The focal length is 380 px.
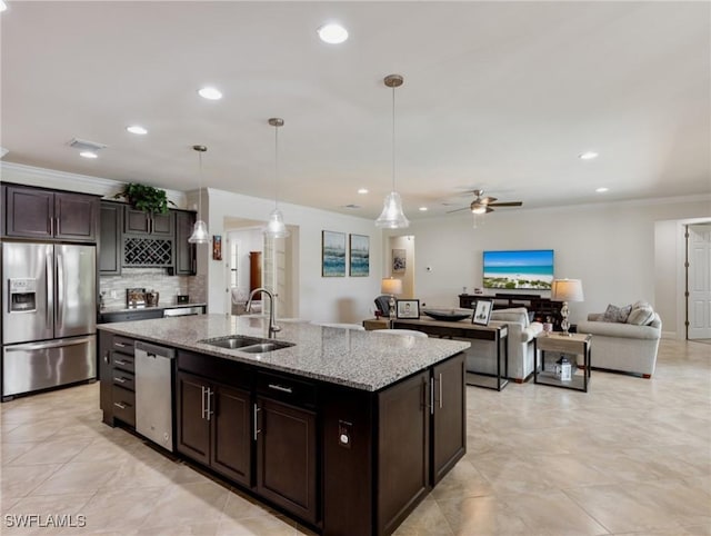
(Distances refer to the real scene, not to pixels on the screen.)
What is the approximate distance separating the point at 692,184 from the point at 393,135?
487cm

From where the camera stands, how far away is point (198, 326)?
3.41 meters

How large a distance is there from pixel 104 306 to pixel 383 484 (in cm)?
482

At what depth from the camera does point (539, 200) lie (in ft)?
22.4

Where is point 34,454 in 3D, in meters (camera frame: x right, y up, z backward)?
(-2.41, -1.40, -2.89)

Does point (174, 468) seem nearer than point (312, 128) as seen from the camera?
Yes

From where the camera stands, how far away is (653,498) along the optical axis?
2330mm

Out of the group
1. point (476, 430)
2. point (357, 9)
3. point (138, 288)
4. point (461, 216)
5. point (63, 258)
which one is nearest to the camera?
point (357, 9)

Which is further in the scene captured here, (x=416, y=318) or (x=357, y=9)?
(x=416, y=318)

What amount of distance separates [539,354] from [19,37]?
5.82 metres

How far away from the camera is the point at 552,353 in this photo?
515cm

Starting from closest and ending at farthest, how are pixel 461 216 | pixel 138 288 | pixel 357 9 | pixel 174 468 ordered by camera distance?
pixel 357 9
pixel 174 468
pixel 138 288
pixel 461 216

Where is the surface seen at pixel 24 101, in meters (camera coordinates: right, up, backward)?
(-2.37, 1.19, -2.76)

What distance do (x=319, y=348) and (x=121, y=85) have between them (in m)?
2.16

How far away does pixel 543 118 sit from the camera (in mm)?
3111

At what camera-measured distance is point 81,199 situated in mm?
4543

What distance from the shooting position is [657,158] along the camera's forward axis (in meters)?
4.23

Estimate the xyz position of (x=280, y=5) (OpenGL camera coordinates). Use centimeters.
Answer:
(-34, 120, -176)

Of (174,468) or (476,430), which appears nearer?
(174,468)

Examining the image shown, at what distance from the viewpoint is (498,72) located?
239cm

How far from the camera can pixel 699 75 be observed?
2.42 metres

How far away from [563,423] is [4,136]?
222 inches

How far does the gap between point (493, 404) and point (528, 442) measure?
2.79ft
